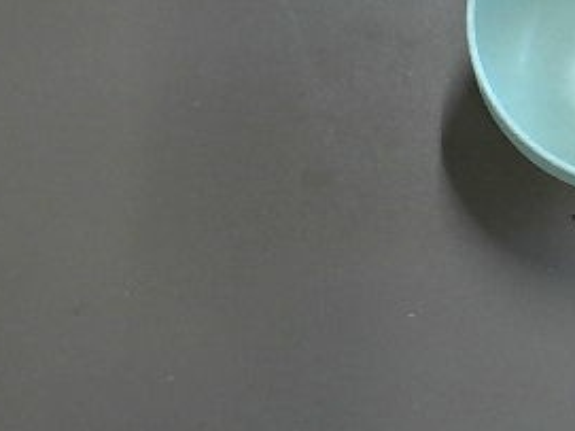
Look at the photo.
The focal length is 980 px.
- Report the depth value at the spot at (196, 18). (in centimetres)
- The camera is 43.9 centimetres from the spot at (196, 18).
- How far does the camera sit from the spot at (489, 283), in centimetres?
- Close to 39.6 centimetres.
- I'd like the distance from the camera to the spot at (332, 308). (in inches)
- That's 15.7 inches.
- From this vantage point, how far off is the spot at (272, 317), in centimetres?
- I'd say 40.1 centimetres.
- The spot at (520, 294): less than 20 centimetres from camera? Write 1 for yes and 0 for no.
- 0
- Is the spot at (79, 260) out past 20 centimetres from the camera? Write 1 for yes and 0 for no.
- 1
